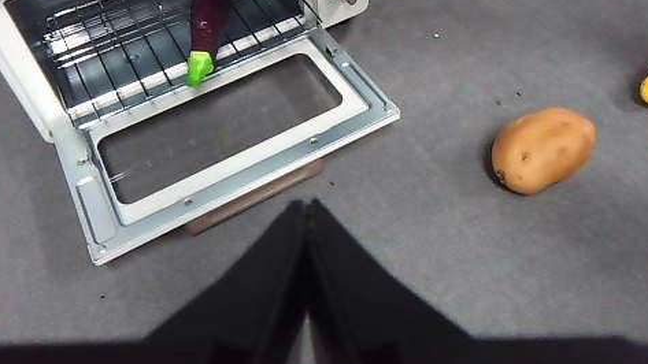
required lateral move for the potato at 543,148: right
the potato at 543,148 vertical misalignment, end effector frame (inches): 6.0 down
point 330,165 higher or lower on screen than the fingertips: higher
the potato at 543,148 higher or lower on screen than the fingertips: higher
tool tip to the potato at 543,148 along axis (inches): 14.4
